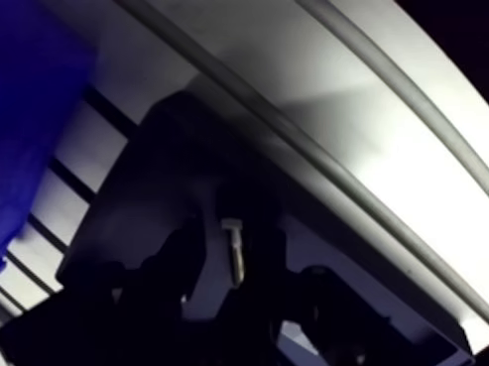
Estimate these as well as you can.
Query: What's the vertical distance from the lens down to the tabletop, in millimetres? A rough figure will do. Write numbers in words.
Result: One hundred sixty-four millimetres
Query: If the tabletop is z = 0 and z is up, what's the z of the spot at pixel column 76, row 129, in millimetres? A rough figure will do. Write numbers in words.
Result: Zero millimetres
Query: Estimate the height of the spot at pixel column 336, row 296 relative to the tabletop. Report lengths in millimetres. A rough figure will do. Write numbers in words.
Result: Seventy-one millimetres
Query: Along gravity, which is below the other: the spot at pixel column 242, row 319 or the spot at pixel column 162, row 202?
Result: The spot at pixel column 162, row 202
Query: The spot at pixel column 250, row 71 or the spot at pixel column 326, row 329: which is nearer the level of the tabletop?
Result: The spot at pixel column 250, row 71
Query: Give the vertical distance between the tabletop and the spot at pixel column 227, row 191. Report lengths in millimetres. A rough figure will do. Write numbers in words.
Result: Eighteen millimetres
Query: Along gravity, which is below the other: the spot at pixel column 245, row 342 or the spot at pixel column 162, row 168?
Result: The spot at pixel column 162, row 168
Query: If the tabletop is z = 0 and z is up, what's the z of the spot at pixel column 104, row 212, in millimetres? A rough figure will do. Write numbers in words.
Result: Twenty-five millimetres
